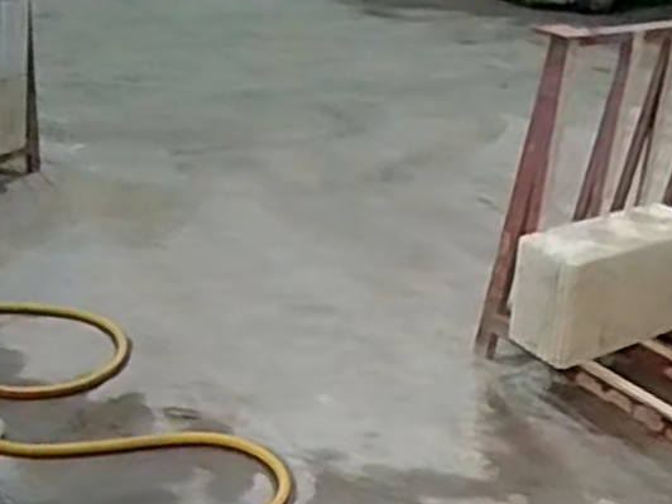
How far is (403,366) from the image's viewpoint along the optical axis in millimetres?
2599

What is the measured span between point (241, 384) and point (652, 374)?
114.7cm

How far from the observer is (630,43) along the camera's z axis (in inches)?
99.60

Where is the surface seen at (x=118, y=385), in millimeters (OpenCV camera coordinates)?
(-596, 367, 2325)

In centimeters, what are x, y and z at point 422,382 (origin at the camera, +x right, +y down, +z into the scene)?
(24.5, 38.0, 256.2)

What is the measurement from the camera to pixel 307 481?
2.119 metres

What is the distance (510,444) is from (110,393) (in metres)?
1.090

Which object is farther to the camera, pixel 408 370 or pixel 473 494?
pixel 408 370

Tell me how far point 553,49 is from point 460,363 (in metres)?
0.872

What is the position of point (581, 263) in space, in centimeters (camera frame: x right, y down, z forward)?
(63.1, 4.0, 242.4)

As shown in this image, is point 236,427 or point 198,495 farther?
point 236,427

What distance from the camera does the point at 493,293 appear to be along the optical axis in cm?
268.8

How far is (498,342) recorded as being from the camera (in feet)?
9.111

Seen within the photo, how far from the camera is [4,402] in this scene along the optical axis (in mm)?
2190

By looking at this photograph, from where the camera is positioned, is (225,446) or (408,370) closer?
(225,446)

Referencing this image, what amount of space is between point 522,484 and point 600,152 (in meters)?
0.974

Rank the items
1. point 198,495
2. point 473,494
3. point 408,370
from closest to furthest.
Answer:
point 198,495 → point 473,494 → point 408,370

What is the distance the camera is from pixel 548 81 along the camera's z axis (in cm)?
239.7

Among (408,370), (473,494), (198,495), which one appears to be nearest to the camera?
(198,495)

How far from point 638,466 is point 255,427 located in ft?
3.318

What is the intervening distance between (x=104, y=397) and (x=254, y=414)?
0.419 m

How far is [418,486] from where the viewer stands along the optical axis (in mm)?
2224

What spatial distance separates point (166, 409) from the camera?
2.325 m
